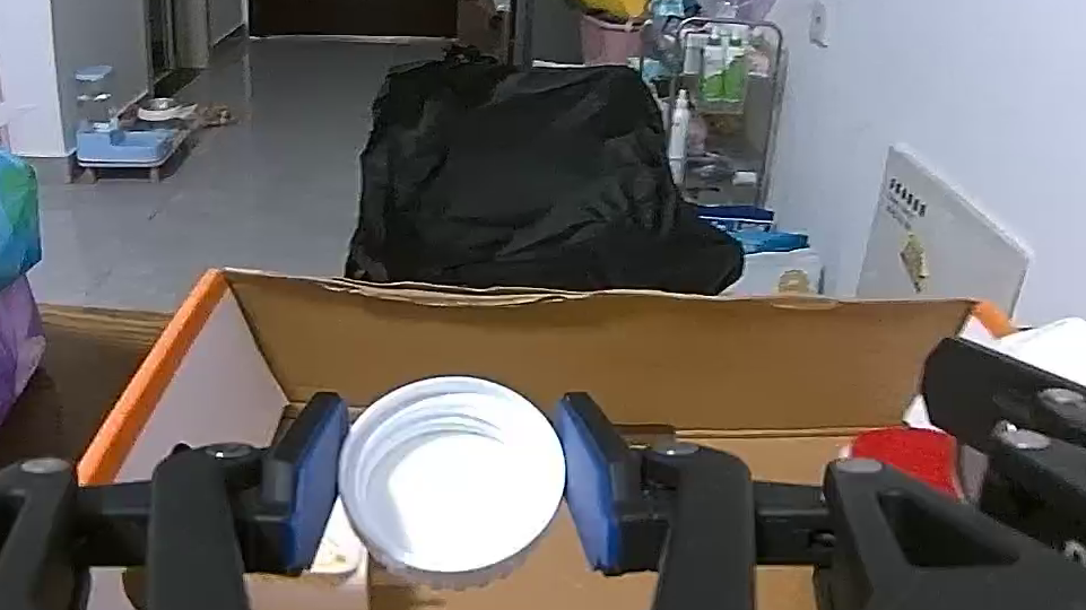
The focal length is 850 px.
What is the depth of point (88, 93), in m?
2.529
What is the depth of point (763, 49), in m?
1.744
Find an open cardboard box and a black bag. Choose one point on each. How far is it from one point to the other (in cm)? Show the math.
Open cardboard box: pixel (573, 334), depth ~ 32.7 cm
Black bag: pixel (528, 176), depth ~ 136.3 cm
Difference in the image plane ~ 12.2 cm
Depth difference = 136.3 - 32.7 = 103.6 cm
Total distance = sqrt(difference in the image plane**2 + depth difference**2) = sqrt(12.2**2 + 103.6**2) = 104.3 cm
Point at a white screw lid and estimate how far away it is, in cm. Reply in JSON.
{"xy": [451, 487], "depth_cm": 13.5}
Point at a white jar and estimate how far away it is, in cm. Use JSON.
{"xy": [1082, 357], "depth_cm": 12.7}
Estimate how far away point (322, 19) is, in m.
4.460
